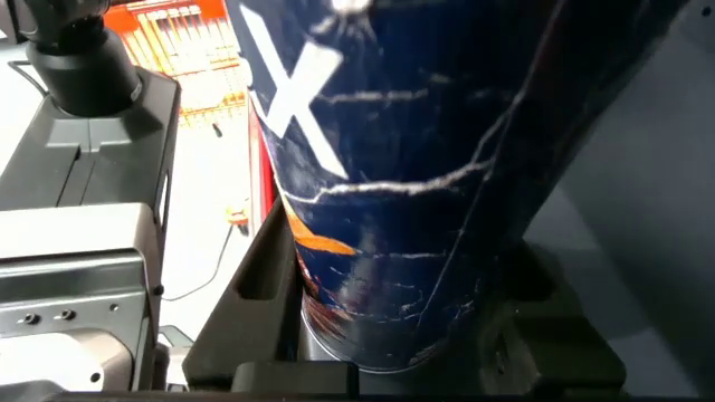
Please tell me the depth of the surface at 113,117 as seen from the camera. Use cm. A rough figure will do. 39 cm or so.
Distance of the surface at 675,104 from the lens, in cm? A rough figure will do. That's 21 cm.
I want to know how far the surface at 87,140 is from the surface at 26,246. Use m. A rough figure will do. roughly 0.13 m
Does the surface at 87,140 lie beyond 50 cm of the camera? No
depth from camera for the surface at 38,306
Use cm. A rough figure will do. About 30 cm from the camera.
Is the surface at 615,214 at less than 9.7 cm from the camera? No
